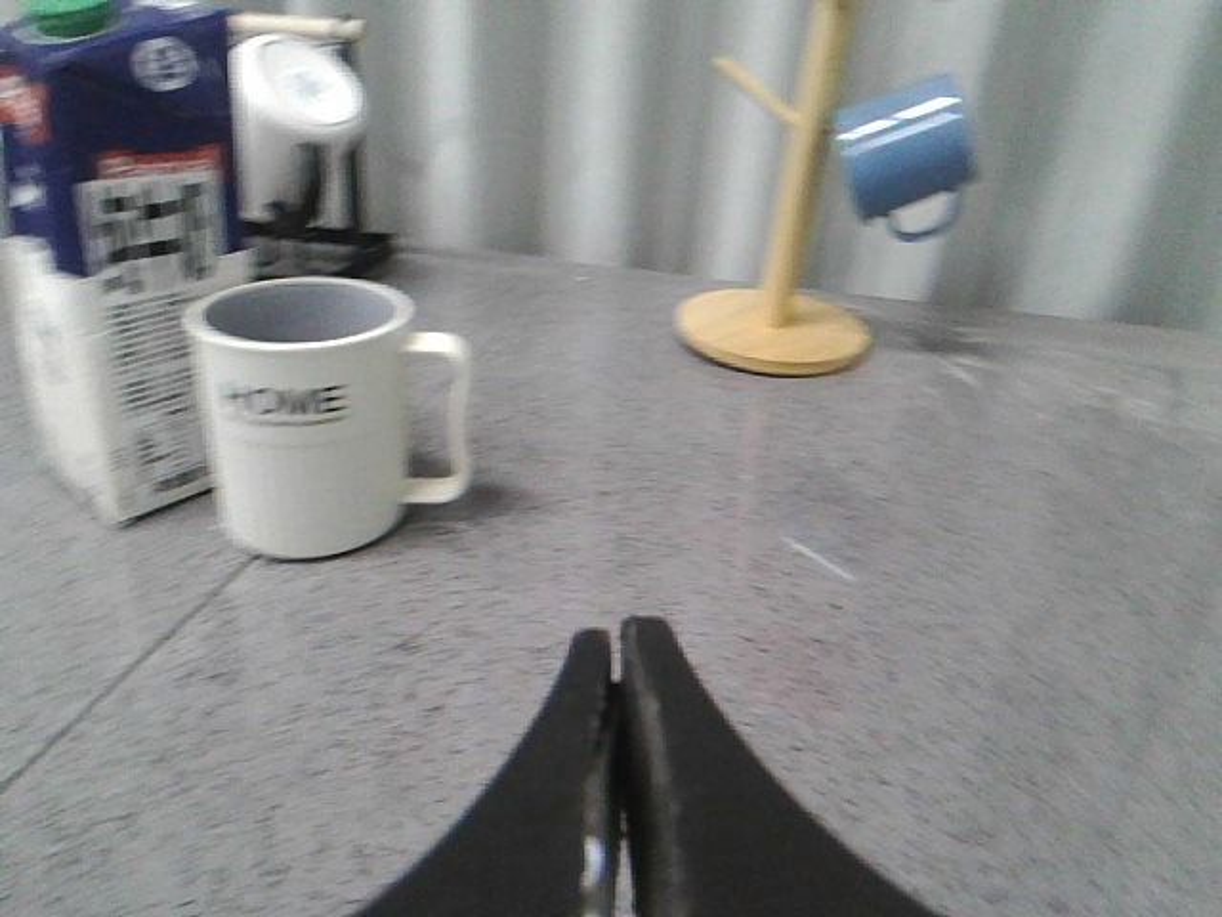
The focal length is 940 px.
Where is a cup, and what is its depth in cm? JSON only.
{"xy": [298, 358], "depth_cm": 34.4}
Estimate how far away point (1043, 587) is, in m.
0.398
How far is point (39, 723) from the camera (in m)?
0.305
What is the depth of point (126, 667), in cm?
33.0
